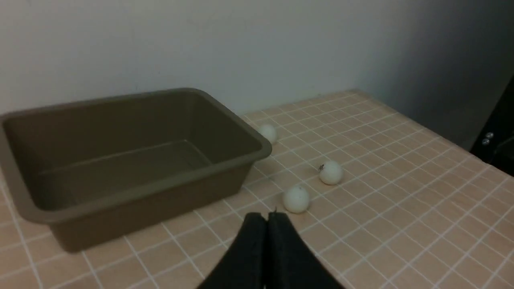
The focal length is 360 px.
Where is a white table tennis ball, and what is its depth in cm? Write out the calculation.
Pixel: (295, 198)
Opposite edges: (282, 199), (309, 199)
Size in pixels = 309 - 282 = 27 px
Actual size ≈ 3.9 cm
Depth = focal length * actual size / size in pixels = 360 * 3.9 / 27 = 52.0 cm
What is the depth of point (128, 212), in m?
0.412
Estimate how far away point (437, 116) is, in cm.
143.0
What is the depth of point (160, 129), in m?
0.611
